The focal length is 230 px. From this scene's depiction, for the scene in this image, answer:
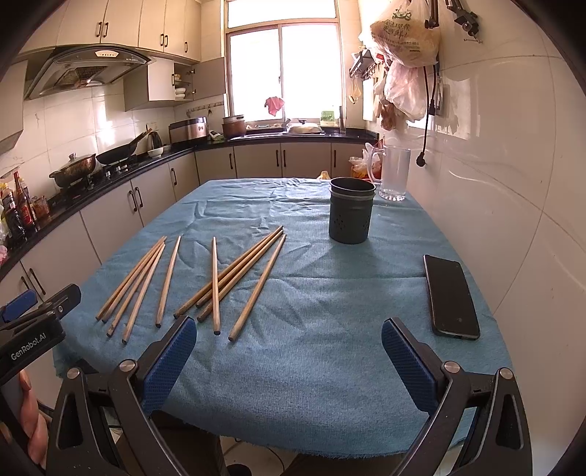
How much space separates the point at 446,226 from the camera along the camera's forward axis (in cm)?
56.6

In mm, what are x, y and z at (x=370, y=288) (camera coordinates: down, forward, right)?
(48, 292, 112)

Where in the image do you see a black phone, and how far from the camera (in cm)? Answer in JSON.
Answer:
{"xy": [451, 293], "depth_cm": 25.5}

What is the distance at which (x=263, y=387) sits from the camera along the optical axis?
0.18 meters

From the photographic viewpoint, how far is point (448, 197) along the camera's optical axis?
1.782 feet

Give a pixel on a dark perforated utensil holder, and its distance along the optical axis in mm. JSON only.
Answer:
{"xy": [352, 212], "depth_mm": 355}

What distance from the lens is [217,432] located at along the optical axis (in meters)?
0.14

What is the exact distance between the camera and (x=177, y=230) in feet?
1.48

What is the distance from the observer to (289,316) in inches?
10.18

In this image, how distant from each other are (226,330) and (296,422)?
0.13m

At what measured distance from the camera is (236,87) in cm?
178.2

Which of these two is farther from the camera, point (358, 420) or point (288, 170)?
point (288, 170)

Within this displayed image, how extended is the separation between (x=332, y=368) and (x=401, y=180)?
544 millimetres

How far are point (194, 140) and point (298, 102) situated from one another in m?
1.03

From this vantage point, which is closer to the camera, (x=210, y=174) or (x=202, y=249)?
(x=202, y=249)

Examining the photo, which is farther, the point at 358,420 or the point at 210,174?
the point at 210,174

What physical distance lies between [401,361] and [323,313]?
0.583 feet

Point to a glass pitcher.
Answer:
[394,176]

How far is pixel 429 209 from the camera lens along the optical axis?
2.244ft

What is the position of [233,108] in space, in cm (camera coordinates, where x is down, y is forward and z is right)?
(-148.7, 191.2, -56.1)
